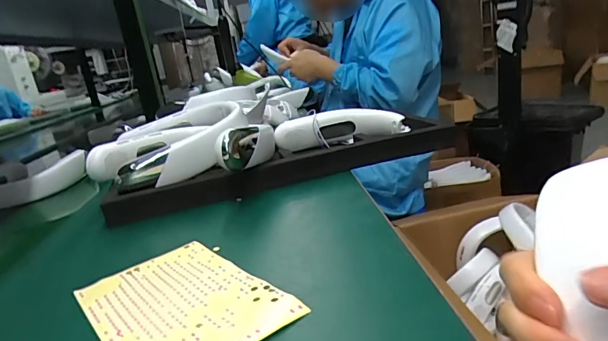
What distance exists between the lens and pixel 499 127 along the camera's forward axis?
201.9 cm

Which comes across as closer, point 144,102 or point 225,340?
point 225,340

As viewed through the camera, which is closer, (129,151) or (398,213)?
(129,151)

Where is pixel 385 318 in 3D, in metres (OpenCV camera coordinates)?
(0.054, 0.098, 0.283)

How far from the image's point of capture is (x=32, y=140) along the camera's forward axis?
230.1cm

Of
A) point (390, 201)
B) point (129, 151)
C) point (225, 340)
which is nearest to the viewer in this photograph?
point (225, 340)

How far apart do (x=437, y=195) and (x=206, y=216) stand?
135.9cm

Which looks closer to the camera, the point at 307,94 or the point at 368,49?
the point at 368,49

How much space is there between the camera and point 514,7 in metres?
2.086

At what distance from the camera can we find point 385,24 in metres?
1.118

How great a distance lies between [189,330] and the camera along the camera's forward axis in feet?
0.954

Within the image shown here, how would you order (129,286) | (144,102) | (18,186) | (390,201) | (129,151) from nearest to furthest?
(129,286)
(129,151)
(18,186)
(144,102)
(390,201)

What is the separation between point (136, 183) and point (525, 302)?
1.607 feet

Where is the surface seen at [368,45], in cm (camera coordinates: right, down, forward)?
(16.7, -32.6, 111.7)

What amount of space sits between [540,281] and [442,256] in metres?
0.962

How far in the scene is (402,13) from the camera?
108.9 cm

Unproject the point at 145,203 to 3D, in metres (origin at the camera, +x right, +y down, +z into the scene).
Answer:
(-0.193, 0.041, 0.522)

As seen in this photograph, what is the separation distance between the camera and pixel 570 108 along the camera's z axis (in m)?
2.140

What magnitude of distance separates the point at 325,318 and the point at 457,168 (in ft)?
5.838

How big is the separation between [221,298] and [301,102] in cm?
99.1

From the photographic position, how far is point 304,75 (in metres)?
1.271

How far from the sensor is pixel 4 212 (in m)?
0.744

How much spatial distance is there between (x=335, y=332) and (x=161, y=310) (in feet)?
0.447
